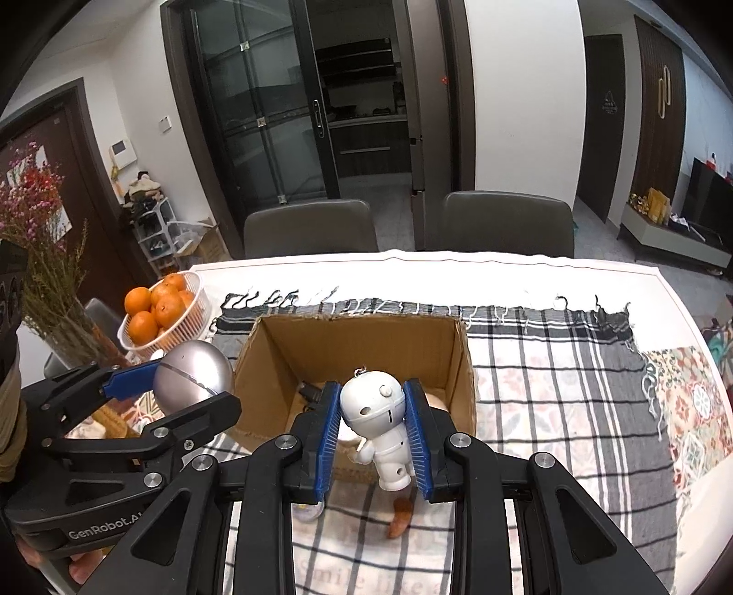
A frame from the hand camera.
Q: Estimate the true distance between the spot at pixel (273, 446) and the black-and-white plaid cloth located at (550, 366). Use cm. Just the number.
A: 44.0
Q: How far is the spot at pixel (247, 135) to the white tabletop located at (503, 269), in cm? Just the number.
A: 153.3
Q: Quick one: depth of the white tabletop located at (503, 269), in cm? Just the number.
A: 56.0
